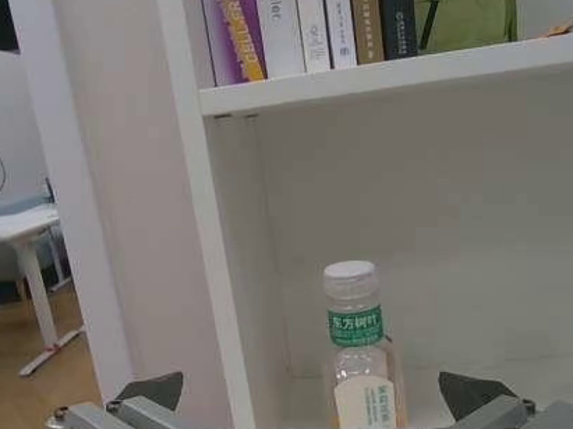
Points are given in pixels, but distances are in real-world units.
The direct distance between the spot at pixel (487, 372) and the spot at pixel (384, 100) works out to 335 mm.
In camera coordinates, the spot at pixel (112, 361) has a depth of 698 mm.
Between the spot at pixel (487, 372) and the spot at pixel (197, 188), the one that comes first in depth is the spot at pixel (197, 188).
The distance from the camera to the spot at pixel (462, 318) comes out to 646 mm.
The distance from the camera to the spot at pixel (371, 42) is 427 mm.
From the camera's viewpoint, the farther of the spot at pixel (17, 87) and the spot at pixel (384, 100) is the spot at pixel (17, 87).
